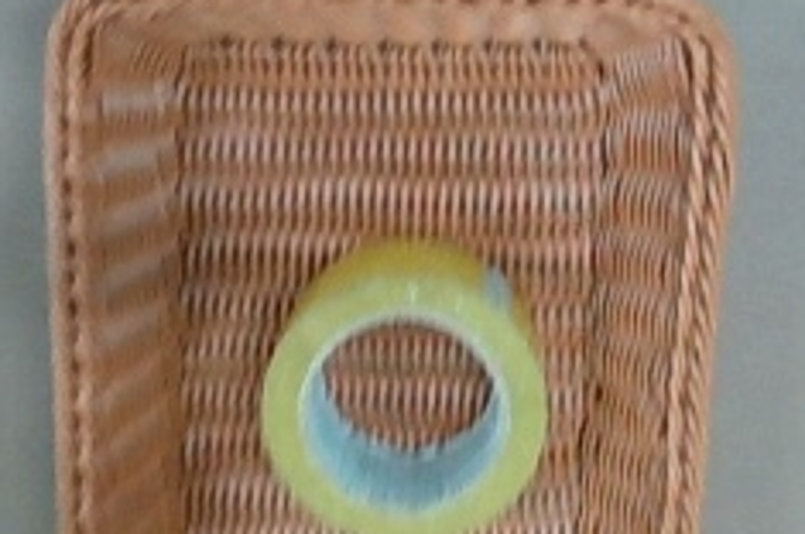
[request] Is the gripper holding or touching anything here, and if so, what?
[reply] No gripper can be seen in the photo, so nothing is visibly being held or touched.
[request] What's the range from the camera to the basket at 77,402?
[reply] 48.8 centimeters
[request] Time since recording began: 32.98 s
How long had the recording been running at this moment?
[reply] The recording had been running for 32.98 seconds.
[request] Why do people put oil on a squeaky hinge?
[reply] Oil reduces the friction between the moving metal parts, which stops the squeak.
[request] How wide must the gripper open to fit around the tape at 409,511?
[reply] 10.8 centimeters
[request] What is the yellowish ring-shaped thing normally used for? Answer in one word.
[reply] Sticking
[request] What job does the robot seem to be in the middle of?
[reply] It may be putting a roll of tape into a woven basket or taking it out, though one photo can't show which.
